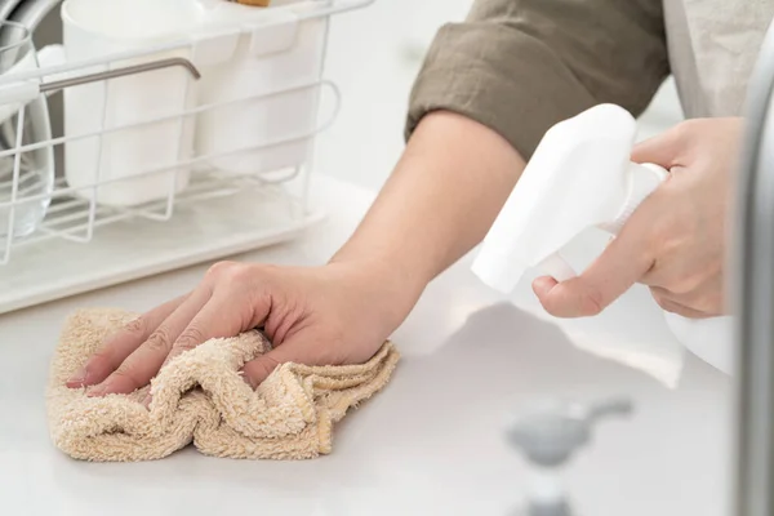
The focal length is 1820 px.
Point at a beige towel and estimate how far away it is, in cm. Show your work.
Location: (204, 400)
Opposite edges: (47, 400), (377, 390)
Size in pixels = sqrt((377 - 47)**2 + (400 - 390)**2) = 330 px
Real size ~ 17.6 cm
Depth = focal length * real size / size in pixels = 1820 * 17.6 / 330 = 97.1 cm
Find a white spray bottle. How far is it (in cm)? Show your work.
Location: (578, 205)
Opposite edges: (534, 154), (725, 370)
Size in pixels = sqrt((725 - 534)**2 + (370 - 154)**2) = 288 px
Real size ~ 14.0 cm
Depth = focal length * real size / size in pixels = 1820 * 14.0 / 288 = 88.5 cm
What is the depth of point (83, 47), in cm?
110.1
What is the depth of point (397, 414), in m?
1.019
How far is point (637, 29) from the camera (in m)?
1.246
